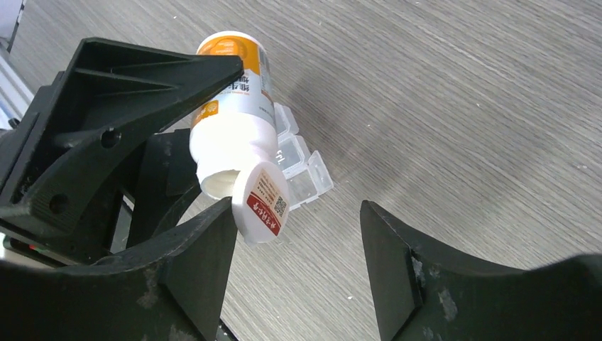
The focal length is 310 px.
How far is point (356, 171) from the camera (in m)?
0.25
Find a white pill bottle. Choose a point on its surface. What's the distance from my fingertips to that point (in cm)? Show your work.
Where the fingertips would meet: at (296, 206), depth ≈ 14.9 cm
White pill bottle: at (233, 129), depth ≈ 15.6 cm
Forward = object depth - fingertip depth = 15.6 - 14.9 = 0.7 cm
Right of the fingertips ≈ -3.2 cm
Down from the fingertips ≈ -3.8 cm
Distance = sqrt(forward^2 + right^2 + down^2) = sqrt(0.7^2 + (-3.2)^2 + (-3.8)^2) = 5.0 cm
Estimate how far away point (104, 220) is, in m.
0.16
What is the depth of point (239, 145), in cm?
15.5
